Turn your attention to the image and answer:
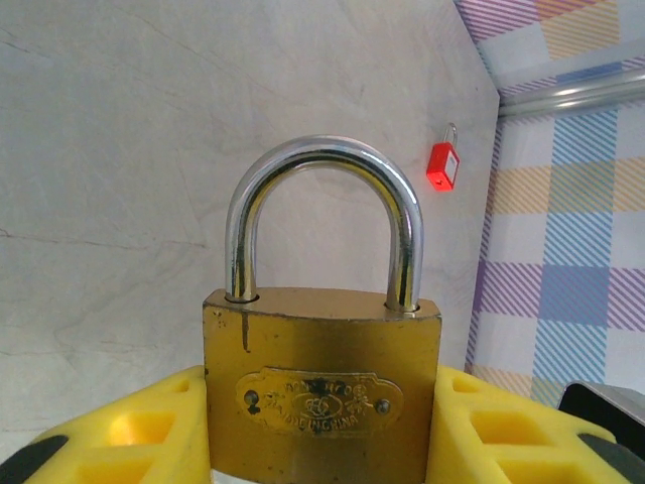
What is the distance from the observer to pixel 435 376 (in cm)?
7.6

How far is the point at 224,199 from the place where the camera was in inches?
9.82

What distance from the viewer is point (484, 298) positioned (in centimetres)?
67.0

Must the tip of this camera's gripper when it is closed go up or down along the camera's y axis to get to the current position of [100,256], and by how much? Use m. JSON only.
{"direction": "up", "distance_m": 0.029}

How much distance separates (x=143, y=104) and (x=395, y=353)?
0.20 m

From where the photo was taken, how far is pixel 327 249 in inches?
12.95

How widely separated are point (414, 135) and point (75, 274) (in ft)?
1.21

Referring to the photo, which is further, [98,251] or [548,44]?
[548,44]

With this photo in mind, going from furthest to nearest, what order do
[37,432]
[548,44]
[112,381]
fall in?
[548,44] → [112,381] → [37,432]

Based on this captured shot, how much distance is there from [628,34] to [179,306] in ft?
2.29

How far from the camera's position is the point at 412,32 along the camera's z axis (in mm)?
437

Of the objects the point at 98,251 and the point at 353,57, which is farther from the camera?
the point at 353,57

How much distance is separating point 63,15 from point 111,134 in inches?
2.15

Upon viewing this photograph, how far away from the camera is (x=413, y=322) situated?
0.241 feet

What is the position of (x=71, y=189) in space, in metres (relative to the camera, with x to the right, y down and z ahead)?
(-0.115, -0.025, 0.184)

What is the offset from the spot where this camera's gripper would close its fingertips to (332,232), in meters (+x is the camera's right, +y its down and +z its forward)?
(0.012, -0.044, 0.240)

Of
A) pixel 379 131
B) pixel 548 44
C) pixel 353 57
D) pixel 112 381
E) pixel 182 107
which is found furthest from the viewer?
pixel 548 44

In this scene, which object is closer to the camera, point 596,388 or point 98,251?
point 596,388

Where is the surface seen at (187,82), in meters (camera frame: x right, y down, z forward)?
(-0.075, -0.094, 0.229)

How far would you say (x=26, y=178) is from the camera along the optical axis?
0.17 meters

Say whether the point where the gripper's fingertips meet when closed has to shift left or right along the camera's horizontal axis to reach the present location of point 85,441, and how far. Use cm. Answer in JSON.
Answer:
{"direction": "left", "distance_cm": 3.6}

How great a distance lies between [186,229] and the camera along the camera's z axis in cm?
23.0

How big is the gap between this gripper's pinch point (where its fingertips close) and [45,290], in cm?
14.9

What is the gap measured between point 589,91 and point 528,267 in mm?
307

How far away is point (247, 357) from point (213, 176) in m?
0.19

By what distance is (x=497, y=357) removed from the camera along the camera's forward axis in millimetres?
628

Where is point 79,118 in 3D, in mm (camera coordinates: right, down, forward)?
(-113, -59, 186)
